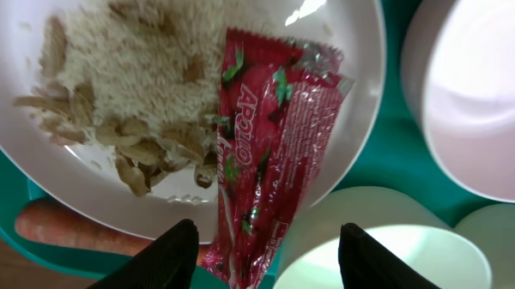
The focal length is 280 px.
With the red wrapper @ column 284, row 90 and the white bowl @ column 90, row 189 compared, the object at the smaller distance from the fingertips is the red wrapper.
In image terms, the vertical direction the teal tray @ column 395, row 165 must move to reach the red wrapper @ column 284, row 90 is up.
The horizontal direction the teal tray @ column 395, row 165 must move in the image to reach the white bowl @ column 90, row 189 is left.
